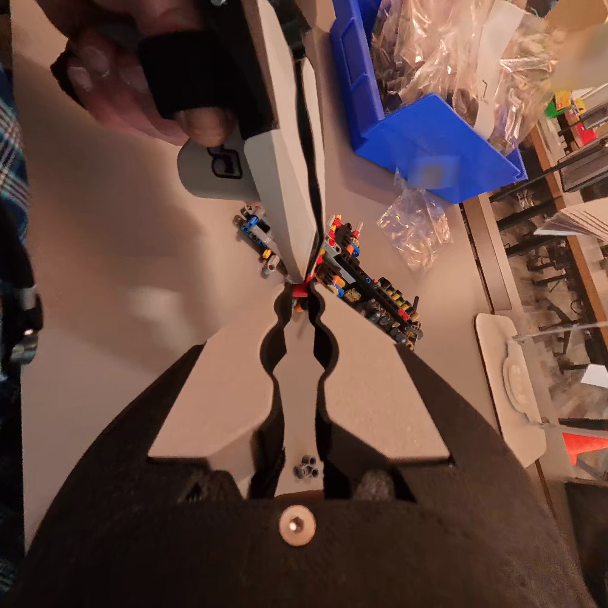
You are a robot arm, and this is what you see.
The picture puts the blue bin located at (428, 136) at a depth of 35.3 cm.
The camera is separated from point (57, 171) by 17.2 cm.
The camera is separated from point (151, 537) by 4.6 cm.
